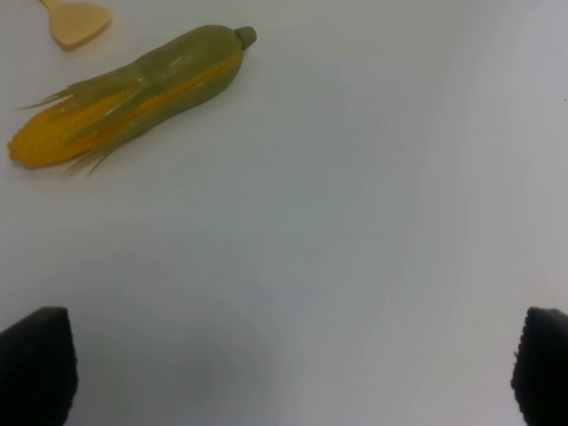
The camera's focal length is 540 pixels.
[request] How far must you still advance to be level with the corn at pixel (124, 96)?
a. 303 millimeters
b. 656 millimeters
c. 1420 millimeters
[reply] a.
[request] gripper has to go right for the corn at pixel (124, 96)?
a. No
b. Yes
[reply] a.
